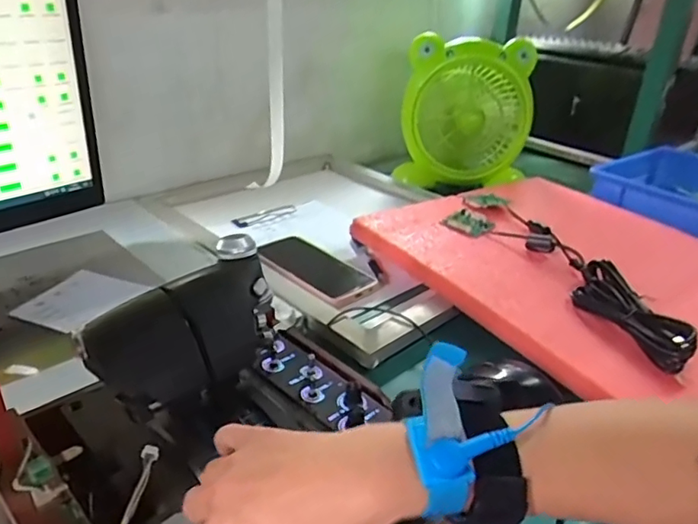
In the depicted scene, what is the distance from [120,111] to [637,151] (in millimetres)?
942

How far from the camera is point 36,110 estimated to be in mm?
607

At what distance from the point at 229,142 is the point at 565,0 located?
1115 mm

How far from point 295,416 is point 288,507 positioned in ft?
0.547

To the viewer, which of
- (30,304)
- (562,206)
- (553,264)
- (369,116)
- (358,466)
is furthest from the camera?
(369,116)

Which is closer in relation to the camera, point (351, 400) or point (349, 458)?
point (349, 458)

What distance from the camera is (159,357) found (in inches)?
15.79

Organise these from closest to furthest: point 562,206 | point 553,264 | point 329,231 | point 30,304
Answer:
point 30,304 → point 553,264 → point 329,231 → point 562,206

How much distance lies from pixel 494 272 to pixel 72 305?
48.1 centimetres

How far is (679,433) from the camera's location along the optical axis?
10.72 inches

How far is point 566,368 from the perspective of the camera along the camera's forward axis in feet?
1.830

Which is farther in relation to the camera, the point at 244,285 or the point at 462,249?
the point at 462,249

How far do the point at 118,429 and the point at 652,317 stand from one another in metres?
0.524

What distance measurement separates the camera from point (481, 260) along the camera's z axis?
0.698 m

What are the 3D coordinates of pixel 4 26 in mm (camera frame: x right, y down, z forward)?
(-339, -233, 557)

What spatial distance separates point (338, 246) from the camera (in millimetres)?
834

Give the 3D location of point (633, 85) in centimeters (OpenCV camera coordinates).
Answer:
(53.2, -33.0, 105.6)

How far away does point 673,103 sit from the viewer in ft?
4.482

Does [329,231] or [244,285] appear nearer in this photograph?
[244,285]

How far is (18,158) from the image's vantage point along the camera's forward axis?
613 mm

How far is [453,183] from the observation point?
1063 mm

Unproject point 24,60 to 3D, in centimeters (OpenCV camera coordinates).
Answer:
(-33.5, -20.8, 58.3)

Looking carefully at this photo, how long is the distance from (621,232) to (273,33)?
2.434 ft
